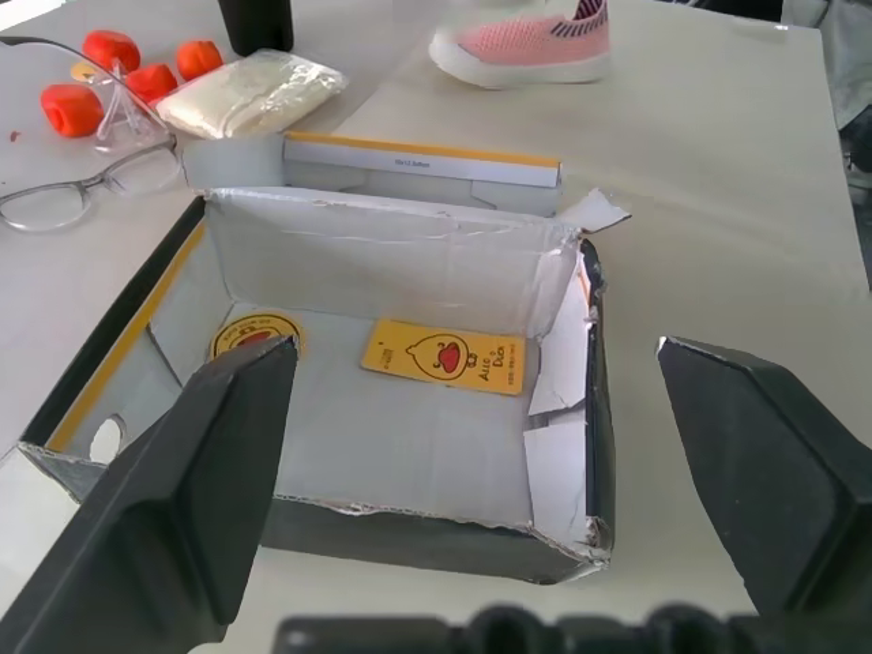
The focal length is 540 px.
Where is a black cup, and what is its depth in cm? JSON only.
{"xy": [256, 21], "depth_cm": 42.9}
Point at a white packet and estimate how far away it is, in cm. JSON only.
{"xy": [266, 93], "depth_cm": 37.5}
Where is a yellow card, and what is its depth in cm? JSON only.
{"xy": [443, 357], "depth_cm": 25.1}
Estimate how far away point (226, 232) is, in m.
0.234
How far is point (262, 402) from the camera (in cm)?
8.1
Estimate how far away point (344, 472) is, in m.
0.215
